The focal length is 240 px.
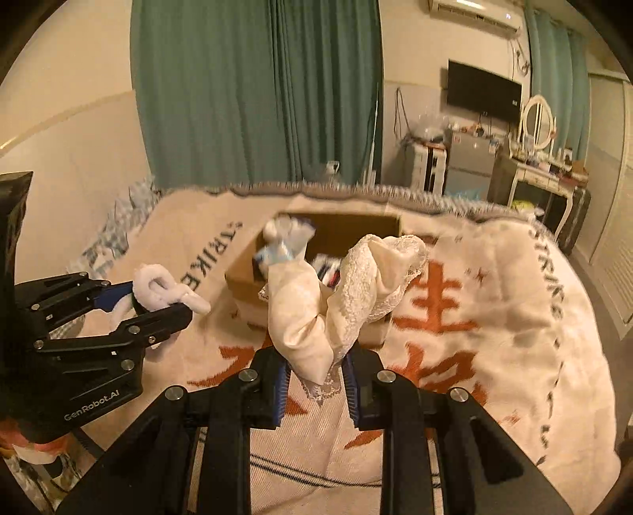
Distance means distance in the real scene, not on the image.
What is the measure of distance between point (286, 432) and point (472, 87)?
2.363m

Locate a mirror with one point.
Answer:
[534,119]

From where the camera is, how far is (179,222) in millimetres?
516

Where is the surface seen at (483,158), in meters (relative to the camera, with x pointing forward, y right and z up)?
(1.389, 1.261, 0.810)

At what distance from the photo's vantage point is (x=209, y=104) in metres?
1.075

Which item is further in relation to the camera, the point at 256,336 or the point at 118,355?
the point at 256,336

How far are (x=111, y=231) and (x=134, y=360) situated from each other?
664 mm

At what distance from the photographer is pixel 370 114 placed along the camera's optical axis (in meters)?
1.829

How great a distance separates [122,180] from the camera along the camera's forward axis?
0.647 metres

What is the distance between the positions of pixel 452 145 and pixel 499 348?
1.714 meters

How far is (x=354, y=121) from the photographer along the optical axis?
1.907 metres

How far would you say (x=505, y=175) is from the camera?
1.480 m

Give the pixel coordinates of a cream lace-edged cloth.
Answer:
(336, 293)

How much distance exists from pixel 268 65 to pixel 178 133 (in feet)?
3.967

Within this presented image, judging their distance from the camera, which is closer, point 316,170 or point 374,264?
point 374,264

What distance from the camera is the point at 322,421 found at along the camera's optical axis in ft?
0.790

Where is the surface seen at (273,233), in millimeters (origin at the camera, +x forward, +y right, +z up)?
(357, -64, 47)

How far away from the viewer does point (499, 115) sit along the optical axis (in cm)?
132.7

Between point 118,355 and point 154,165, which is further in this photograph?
point 154,165
